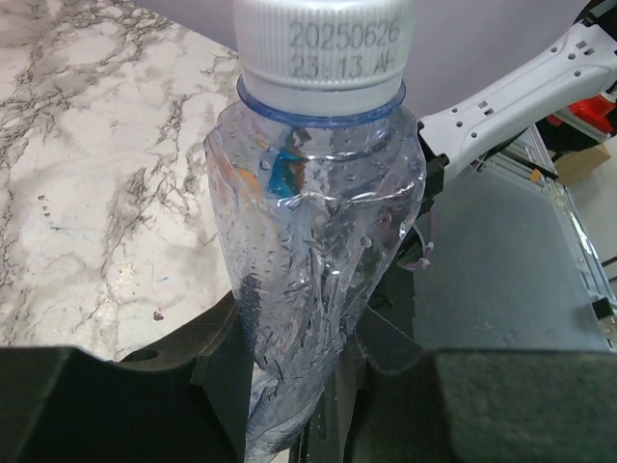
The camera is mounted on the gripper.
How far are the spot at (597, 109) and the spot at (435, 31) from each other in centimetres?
The distance from the spot at (597, 109) to the spot at (435, 31) is 76.5 cm.

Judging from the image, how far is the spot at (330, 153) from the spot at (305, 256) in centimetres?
The real-world distance between the spot at (330, 153) and the spot at (305, 256) is approximately 2.0 cm.

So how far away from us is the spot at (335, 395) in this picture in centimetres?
The distance from the camera to the spot at (335, 395) is 7.6 cm.

